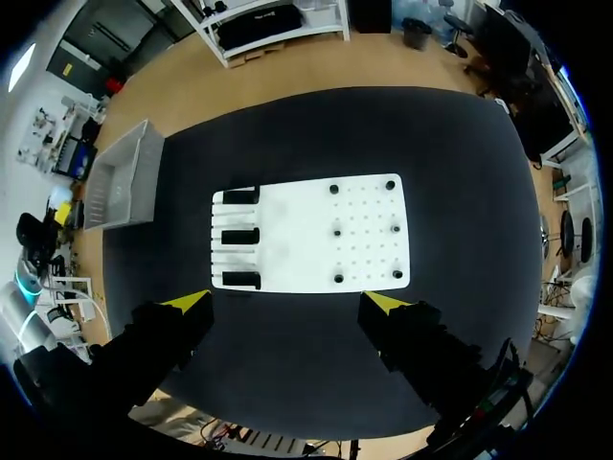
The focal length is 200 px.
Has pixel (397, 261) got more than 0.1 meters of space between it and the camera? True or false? true
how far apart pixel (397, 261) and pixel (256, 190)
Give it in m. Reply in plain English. Approximately 0.218 meters.
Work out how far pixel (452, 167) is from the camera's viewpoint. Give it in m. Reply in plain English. Pixel (452, 167) sits about 0.241 meters away.
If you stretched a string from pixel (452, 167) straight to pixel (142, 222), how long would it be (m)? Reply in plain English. Around 0.627 meters.
